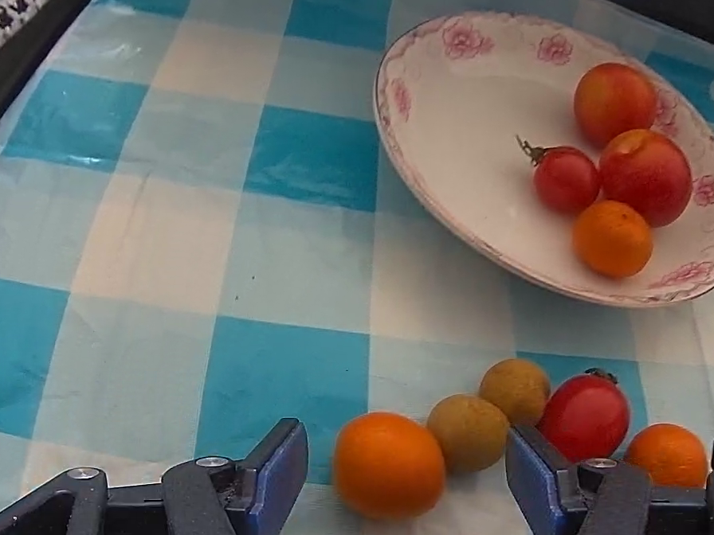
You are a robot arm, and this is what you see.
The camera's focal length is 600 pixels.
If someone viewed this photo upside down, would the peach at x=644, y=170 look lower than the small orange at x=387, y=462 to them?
Yes.
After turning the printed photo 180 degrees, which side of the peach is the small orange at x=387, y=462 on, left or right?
Right.
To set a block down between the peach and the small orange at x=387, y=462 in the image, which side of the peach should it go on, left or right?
Left.
